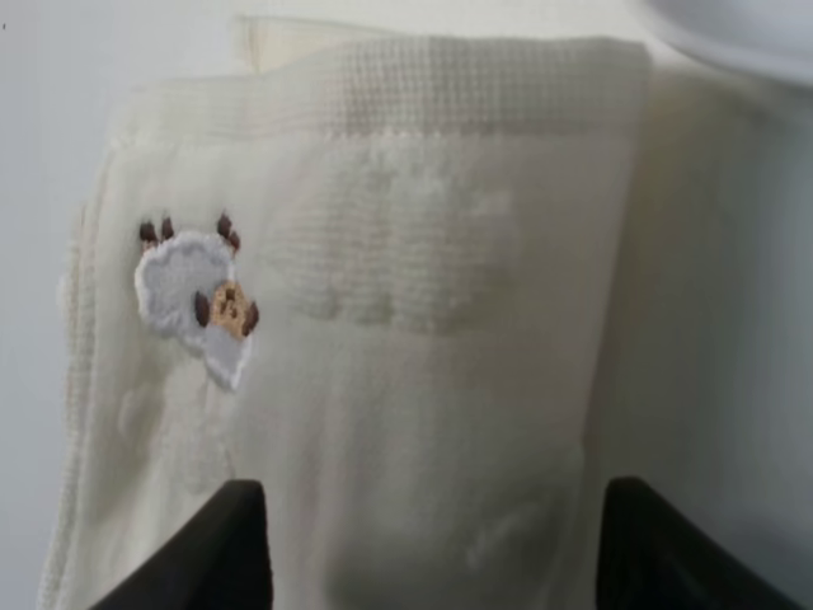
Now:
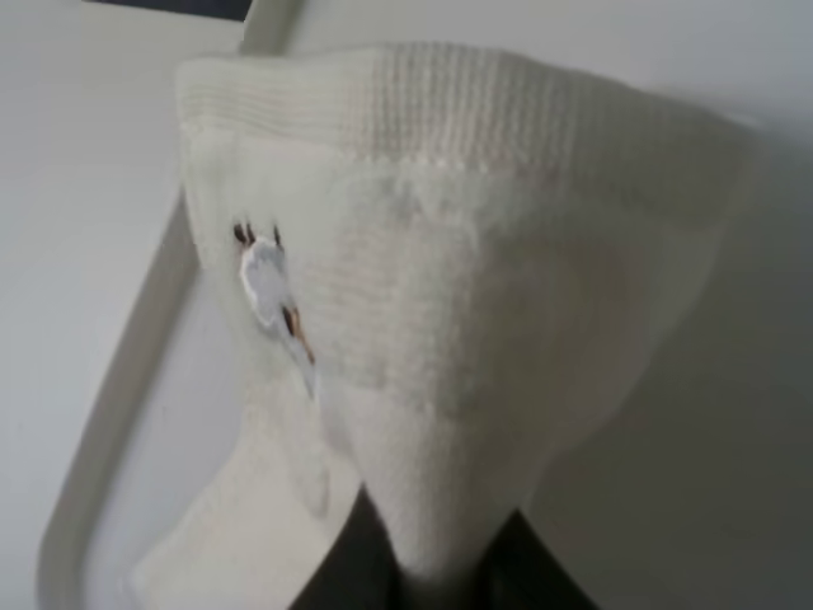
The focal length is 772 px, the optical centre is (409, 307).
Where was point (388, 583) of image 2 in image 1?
on the gripper
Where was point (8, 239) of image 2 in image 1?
out of view
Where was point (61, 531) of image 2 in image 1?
out of view
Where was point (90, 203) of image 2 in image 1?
out of view
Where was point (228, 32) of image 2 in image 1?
out of view
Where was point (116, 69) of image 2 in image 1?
out of view
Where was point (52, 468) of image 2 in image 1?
out of view
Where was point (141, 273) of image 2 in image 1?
out of view
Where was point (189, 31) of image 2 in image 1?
out of view
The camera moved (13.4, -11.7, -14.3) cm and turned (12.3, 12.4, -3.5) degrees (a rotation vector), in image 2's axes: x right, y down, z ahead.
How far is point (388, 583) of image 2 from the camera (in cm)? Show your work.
Same point in image 1: it moves with the camera, so can't triangulate
Depth ≈ 9.1 cm
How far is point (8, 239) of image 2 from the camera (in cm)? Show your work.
Same point in image 1: out of view, so can't triangulate
Depth ≈ 32.7 cm
